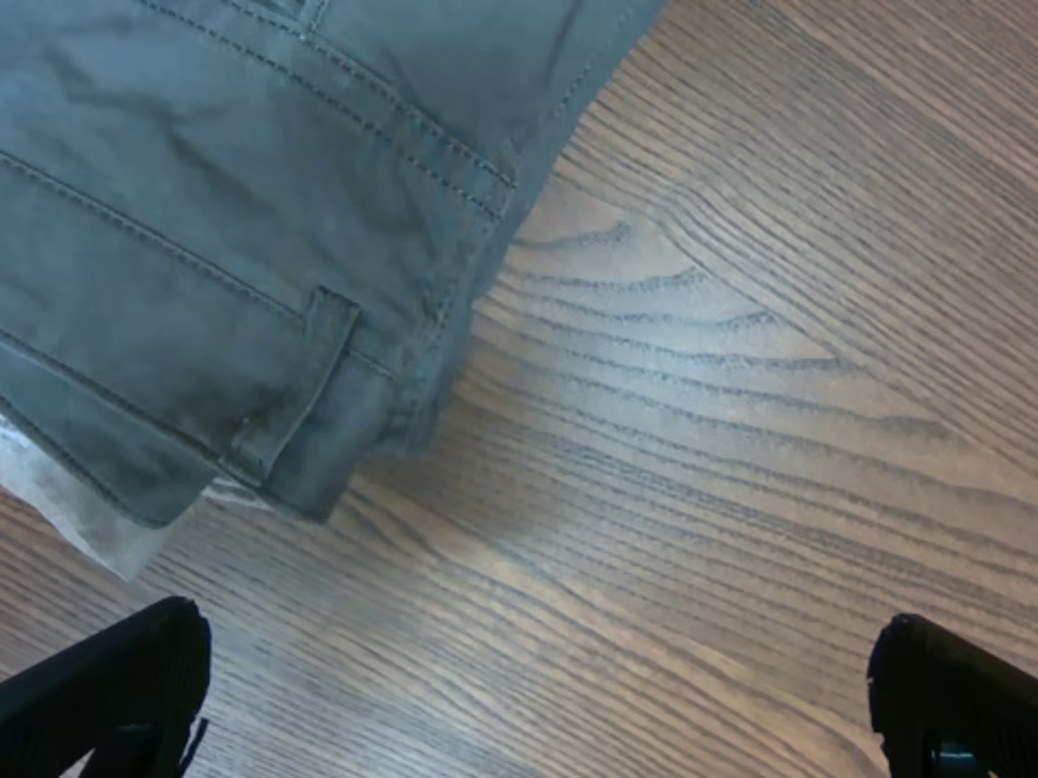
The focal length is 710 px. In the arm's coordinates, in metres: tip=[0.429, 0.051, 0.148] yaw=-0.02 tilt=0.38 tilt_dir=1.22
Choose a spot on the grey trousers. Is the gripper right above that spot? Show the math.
Grey trousers: at (193, 193)
Where the gripper would land: (486, 442)
Offset right in the image ≈ -0.068 m
Offset up in the image ≈ 0.070 m
Image right, in the arm's axes = (cos(yaw), sin(yaw)) = (cos(-0.02), sin(-0.02)) = (1.000, -0.020)
Image up, in the arm's axes = (-sin(yaw), cos(yaw)) = (0.020, 1.000)
Move = offset right * image right + offset up * image up = -0.068 * (1.000, -0.020) + 0.070 * (0.020, 1.000) = (-0.067, 0.071) m
Target = tip + move = (0.429, 0.051) + (-0.067, 0.071) = (0.362, 0.122) m
Length of the move = sqrt((-0.067)^2 + 0.071^2) = 0.098 m
Lined up (within 0.02 m)? 0.098 >= 0.02, so no
